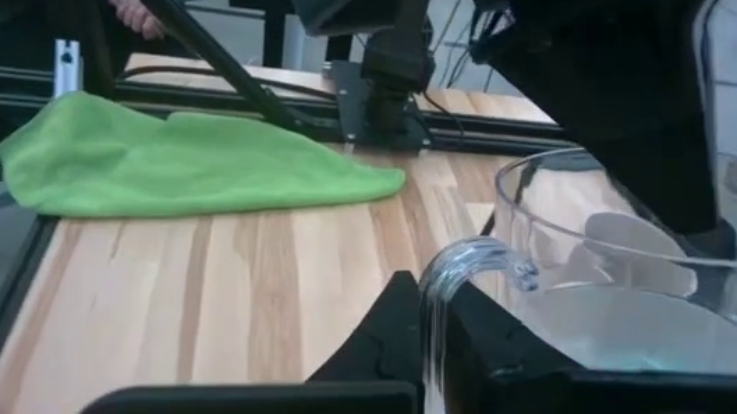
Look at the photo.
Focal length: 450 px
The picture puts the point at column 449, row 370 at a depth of 7.8 cm.
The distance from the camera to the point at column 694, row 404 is 3.6 cm.
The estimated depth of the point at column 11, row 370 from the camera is 34.3 cm.
